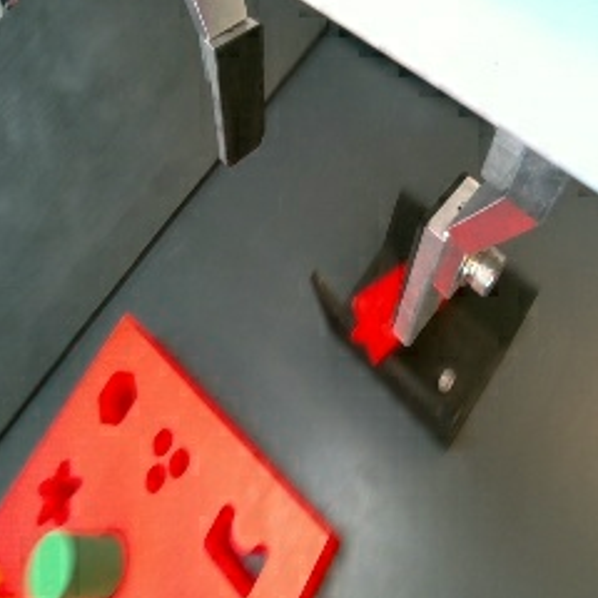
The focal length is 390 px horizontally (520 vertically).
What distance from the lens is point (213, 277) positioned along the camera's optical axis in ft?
1.313

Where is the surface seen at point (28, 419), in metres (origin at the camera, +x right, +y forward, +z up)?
(-0.284, 0.401, -0.095)

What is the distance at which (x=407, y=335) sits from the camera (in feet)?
0.425

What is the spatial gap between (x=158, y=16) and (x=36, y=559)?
1.267 feet

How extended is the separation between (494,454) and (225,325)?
0.793 feet

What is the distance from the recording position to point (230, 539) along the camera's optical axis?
0.945ft

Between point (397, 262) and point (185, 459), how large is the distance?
8.46 inches

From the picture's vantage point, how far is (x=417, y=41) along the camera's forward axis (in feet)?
0.245

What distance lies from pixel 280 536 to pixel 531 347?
0.215m

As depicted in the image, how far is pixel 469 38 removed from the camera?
0.068 meters

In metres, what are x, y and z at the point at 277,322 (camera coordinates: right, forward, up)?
(-0.020, 0.364, -0.017)

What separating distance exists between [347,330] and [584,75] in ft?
0.765

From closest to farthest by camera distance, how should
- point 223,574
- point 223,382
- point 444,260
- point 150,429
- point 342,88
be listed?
point 444,260
point 223,574
point 150,429
point 223,382
point 342,88

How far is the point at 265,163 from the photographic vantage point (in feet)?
1.428

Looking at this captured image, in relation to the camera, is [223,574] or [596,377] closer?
[223,574]

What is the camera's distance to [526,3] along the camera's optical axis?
62 mm

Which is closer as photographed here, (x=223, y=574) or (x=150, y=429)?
(x=223, y=574)

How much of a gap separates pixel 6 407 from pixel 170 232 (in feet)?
0.712

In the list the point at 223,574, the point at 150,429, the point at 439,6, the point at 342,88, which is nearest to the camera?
the point at 439,6

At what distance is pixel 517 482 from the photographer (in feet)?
0.894

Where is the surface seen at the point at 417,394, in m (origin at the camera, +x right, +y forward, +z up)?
(0.076, 0.252, -0.046)

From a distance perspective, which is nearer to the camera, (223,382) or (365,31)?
(365,31)

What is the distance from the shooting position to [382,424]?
309 millimetres
